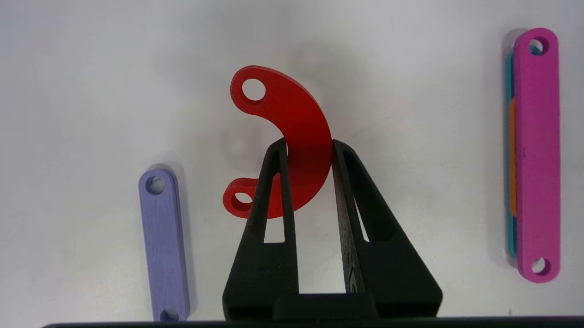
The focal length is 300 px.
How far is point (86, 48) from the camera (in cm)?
16.0
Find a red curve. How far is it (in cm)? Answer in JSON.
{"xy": [292, 136], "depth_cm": 12.3}
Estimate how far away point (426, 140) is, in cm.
16.1
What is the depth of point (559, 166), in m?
0.15
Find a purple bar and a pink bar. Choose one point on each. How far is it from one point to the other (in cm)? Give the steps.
Purple bar: pixel (163, 243), depth ≈ 15.6 cm
Pink bar: pixel (536, 155), depth ≈ 14.9 cm
Offset in the image plane ≈ 19.9 cm
Depth offset = 15.6 - 14.9 = 0.7 cm
Total distance = √(offset in the image plane² + depth offset²) = √(19.9² + 0.7²) = 19.9 cm
